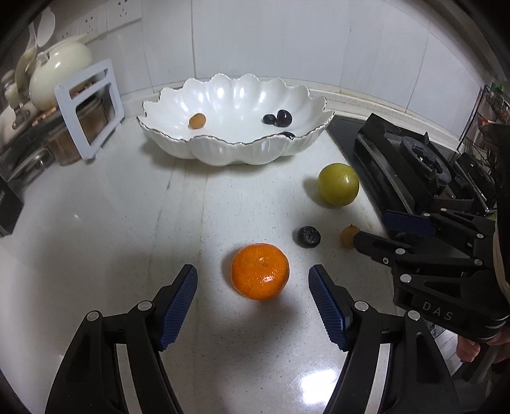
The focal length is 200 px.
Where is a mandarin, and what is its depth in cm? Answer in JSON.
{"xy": [260, 271], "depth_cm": 13.2}
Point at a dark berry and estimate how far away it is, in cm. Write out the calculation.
Pixel: (308, 236)
Endpoints: (307, 248), (309, 225)
Apparent span = sqrt((309 - 307)**2 + (248 - 225)**2) = 23 px
Actual span ~ 2.1 cm
Distance from the camera = focal length * actual span / apparent span = 200 * 2.1 / 23 = 18.3 cm
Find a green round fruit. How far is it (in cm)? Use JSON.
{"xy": [338, 184], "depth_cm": 18.4}
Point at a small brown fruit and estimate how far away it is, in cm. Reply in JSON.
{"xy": [348, 236], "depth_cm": 17.2}
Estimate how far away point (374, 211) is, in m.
0.213
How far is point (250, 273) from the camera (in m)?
0.131
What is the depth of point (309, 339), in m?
0.130
